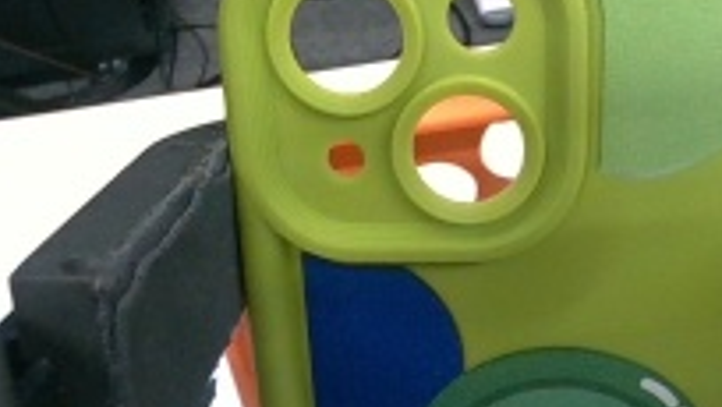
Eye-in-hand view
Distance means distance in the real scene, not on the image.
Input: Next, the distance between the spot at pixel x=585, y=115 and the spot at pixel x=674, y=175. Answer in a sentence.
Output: As the crow flies, the spot at pixel x=585, y=115 to the spot at pixel x=674, y=175 is 1.2 centimeters.
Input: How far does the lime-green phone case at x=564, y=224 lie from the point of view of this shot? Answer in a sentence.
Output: The camera sees the lime-green phone case at x=564, y=224 at a depth of 7.7 centimeters.
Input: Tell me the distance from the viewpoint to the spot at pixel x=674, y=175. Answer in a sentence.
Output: The range from the camera to the spot at pixel x=674, y=175 is 7.4 centimeters.
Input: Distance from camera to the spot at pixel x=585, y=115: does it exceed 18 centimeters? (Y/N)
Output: N
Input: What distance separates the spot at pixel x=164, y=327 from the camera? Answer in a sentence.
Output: From the look of it, the spot at pixel x=164, y=327 is 7.2 centimeters from the camera.
